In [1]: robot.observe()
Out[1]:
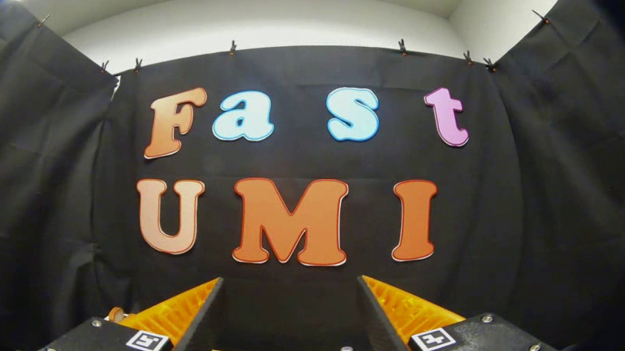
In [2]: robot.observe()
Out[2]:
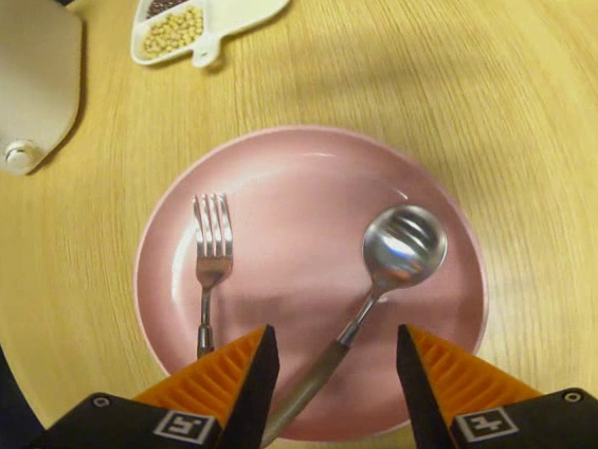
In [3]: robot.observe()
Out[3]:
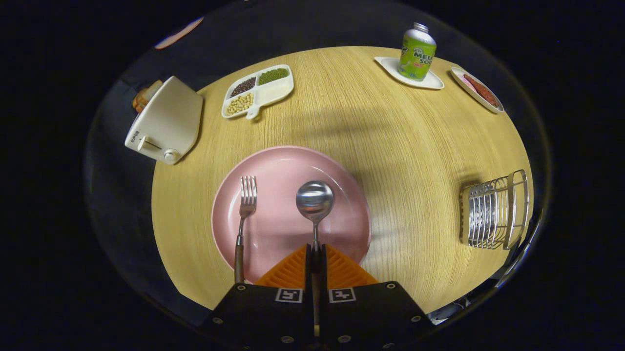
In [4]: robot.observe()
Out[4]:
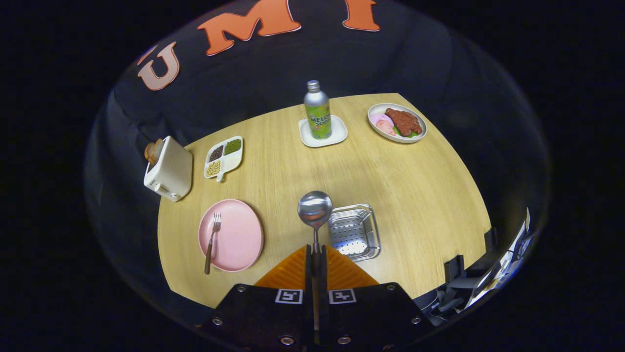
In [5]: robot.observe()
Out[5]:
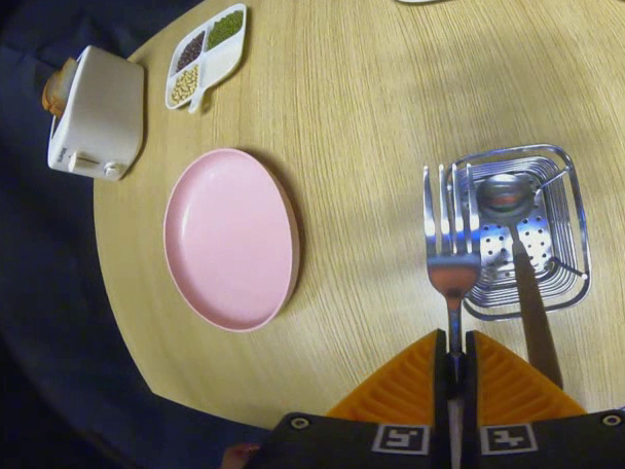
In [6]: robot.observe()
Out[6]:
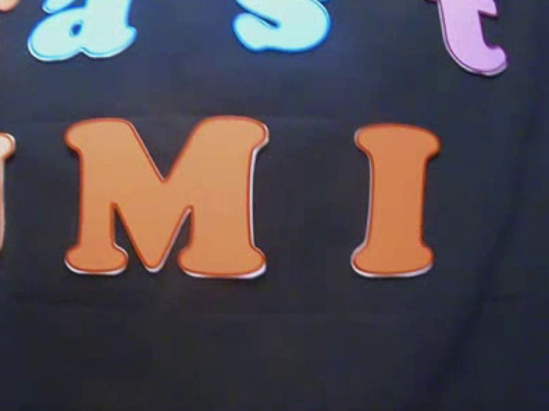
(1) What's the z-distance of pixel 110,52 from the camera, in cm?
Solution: 75.2
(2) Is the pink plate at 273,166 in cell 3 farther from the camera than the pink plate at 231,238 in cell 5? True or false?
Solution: false
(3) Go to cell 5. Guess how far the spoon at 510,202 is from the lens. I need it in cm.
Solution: 22.4
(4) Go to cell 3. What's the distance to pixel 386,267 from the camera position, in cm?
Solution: 17.1
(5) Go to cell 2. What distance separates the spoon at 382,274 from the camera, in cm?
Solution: 19.1
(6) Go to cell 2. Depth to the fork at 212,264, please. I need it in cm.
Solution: 22.1
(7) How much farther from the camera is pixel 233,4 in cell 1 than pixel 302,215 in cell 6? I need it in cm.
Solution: 39.4
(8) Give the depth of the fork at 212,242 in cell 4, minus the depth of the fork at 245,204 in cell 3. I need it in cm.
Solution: 11.8
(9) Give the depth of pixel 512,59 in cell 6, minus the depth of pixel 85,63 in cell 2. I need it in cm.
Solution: 50.5
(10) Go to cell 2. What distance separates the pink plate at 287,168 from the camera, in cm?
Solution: 21.4
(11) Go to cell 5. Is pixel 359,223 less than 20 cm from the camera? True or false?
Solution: false
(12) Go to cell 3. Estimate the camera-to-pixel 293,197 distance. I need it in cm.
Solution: 20.5
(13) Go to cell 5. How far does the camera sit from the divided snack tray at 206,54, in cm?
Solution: 41.3
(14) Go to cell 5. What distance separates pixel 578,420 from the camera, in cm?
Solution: 5.3
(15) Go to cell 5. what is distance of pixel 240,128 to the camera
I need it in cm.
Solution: 38.4
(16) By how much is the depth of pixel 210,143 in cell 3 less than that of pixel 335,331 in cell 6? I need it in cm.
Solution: 49.7
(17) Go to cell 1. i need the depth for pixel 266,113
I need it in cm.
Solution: 82.8
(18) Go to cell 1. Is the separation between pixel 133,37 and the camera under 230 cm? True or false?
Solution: true
